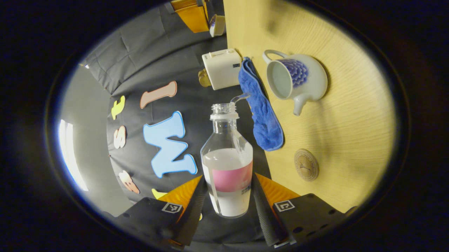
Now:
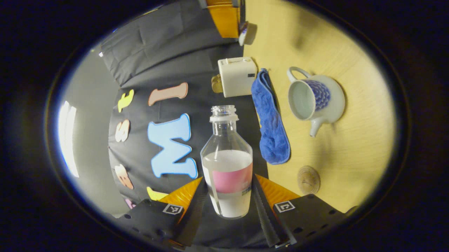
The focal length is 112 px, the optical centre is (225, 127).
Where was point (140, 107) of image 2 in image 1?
[133, 111]
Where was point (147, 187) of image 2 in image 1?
[152, 189]
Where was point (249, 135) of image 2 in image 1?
[244, 127]
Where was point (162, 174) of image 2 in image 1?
[163, 174]
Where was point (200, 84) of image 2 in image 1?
[187, 81]
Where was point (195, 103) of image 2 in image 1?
[186, 100]
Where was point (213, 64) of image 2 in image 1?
[199, 60]
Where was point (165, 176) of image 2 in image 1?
[166, 176]
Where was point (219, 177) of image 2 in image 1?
moved
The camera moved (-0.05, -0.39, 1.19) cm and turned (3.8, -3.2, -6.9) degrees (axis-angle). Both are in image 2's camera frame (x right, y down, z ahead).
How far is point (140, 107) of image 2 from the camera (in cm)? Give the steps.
Match in image 1: (133, 111)
Lens distortion: too large to triangulate
Depth: about 61.8 cm
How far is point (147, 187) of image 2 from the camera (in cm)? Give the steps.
Match in image 1: (152, 189)
Lens distortion: too large to triangulate
Depth: about 47.6 cm
